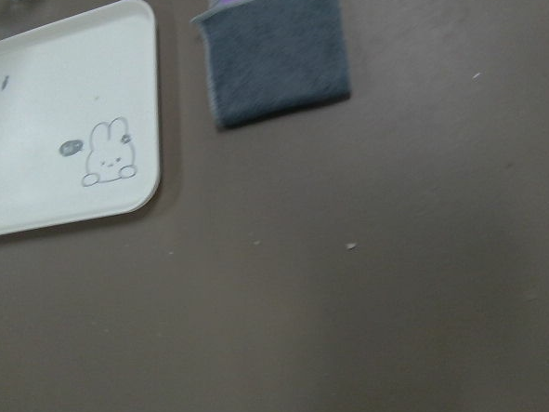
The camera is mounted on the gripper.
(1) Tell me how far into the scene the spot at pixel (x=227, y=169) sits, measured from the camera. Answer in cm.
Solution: 37.9 cm
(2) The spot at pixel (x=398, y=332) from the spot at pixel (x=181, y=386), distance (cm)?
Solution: 18.0 cm
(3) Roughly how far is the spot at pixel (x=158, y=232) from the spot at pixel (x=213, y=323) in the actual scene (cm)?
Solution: 9.6 cm
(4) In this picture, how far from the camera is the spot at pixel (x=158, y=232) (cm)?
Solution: 38.7 cm
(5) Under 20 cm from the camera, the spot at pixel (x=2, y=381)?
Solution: no
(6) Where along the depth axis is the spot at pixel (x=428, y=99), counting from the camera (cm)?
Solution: 33.9 cm
